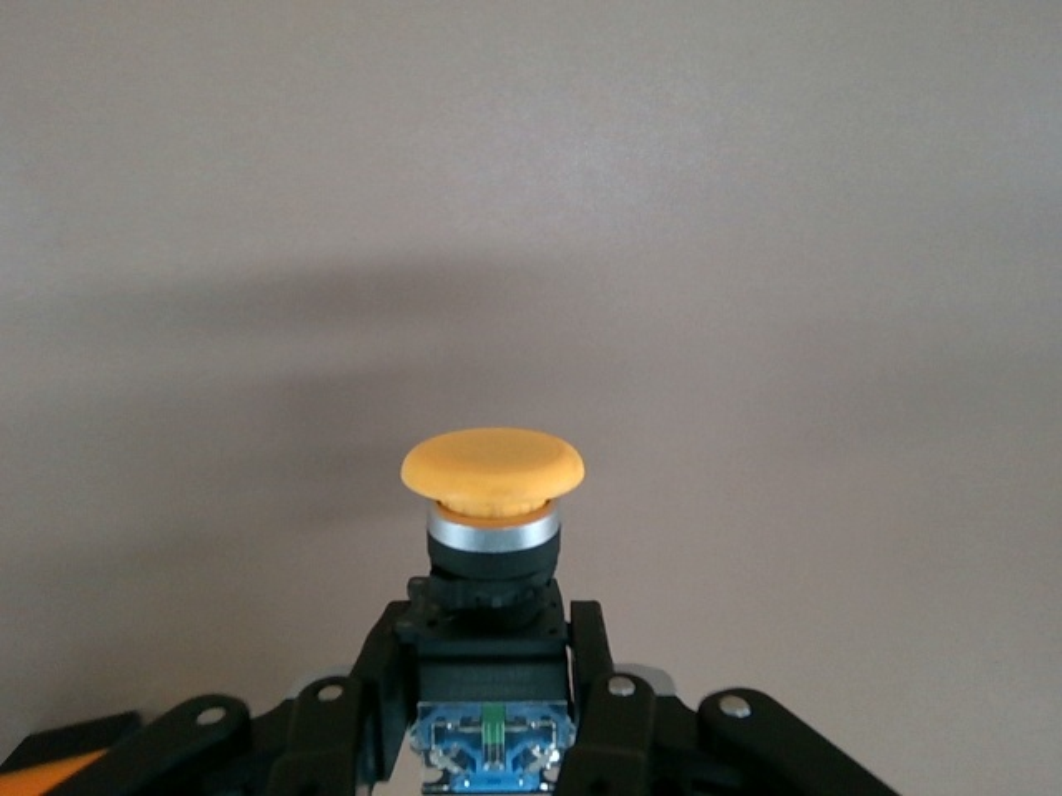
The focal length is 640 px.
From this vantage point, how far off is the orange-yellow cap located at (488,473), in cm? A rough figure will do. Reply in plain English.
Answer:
The range from the camera to the orange-yellow cap located at (488,473) is 13 centimeters.
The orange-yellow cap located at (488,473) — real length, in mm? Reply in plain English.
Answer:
The span of the orange-yellow cap located at (488,473) along its longest direction is 37 millimeters.
